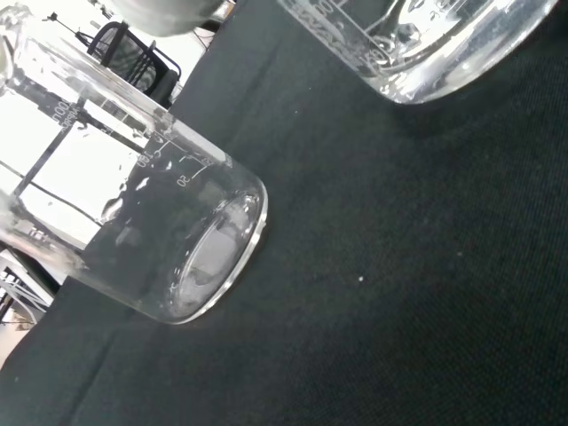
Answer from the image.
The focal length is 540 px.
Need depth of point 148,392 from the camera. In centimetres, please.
Close to 17.7 cm.
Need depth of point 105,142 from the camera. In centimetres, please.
Close to 15.9 cm.
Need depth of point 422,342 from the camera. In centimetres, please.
Close to 9.5 cm.
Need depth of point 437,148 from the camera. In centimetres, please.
Close to 12.7 cm.
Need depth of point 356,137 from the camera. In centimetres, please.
Close to 16.6 cm.
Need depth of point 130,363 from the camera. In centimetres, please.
Close to 20.6 cm.
